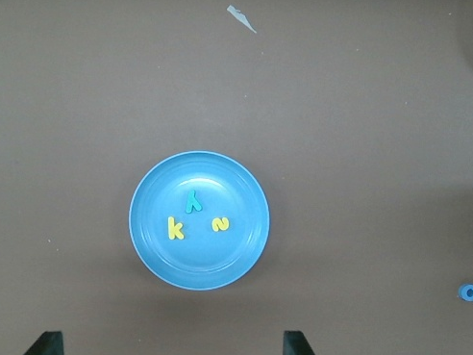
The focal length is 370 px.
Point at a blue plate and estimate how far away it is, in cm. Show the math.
Position in the image: (198, 213)
Edges: (199, 151), (199, 290)
Size in the image = 290 - 151 = 139 px
Real size ≈ 19.7 cm
Depth = focal length · real size / size in the image = 370 · 19.7 / 139 = 52.4 cm
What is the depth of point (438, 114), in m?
0.533
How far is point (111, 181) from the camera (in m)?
0.550
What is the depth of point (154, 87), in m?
0.540
